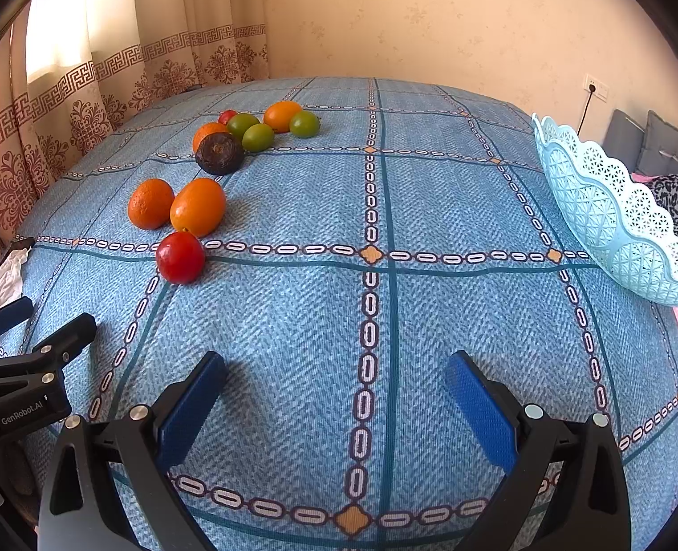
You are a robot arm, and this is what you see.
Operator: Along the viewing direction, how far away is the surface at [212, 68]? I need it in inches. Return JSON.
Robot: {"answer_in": 24.8}
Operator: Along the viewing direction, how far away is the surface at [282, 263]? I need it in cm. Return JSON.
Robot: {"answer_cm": 15.5}
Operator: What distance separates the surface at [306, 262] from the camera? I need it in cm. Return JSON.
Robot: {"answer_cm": 15.4}
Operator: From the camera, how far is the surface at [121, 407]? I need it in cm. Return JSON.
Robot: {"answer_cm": 9.5}
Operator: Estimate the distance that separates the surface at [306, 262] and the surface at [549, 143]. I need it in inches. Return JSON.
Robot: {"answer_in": 7.3}
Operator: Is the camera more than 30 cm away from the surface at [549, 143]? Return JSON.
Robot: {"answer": false}
